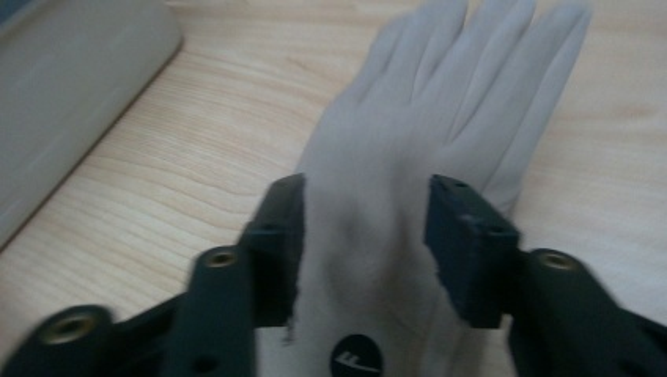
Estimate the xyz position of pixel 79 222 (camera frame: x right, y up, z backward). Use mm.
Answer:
(-138, -19, -185)

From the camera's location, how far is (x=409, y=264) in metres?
0.112

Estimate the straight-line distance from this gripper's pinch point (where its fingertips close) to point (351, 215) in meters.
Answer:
0.014

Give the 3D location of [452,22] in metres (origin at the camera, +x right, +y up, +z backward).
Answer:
(0.065, 0.090, -0.184)

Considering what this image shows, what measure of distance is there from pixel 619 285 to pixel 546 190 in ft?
0.136

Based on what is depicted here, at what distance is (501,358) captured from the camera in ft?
0.317

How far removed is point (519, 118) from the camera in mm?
145

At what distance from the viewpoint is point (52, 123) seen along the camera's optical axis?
0.609ft

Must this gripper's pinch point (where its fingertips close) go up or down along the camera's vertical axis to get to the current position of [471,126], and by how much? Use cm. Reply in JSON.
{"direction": "up", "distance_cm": 3.3}

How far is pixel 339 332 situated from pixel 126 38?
0.711 feet

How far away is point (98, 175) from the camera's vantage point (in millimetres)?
200

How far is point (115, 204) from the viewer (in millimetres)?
186

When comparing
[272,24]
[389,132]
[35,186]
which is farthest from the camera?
[272,24]

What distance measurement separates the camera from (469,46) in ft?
0.567

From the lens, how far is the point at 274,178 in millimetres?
173

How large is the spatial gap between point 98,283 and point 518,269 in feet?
0.587

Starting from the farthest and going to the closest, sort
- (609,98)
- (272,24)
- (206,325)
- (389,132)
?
1. (272,24)
2. (609,98)
3. (389,132)
4. (206,325)

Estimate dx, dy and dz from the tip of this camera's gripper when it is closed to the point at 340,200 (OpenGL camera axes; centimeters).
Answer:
(-0.6, 0.2, -1.8)

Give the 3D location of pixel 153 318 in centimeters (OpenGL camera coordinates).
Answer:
(-3.2, -2.3, -6.1)

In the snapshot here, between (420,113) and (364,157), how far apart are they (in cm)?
3.8

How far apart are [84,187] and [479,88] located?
0.221 metres

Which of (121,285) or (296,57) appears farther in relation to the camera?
(296,57)

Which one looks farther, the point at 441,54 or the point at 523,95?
the point at 441,54

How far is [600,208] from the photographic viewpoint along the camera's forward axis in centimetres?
13.4

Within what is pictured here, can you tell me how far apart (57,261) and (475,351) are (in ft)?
0.649

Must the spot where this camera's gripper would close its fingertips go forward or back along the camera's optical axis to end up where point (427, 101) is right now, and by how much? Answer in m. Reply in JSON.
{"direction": "forward", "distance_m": 0.045}

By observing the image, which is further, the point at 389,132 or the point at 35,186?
the point at 35,186
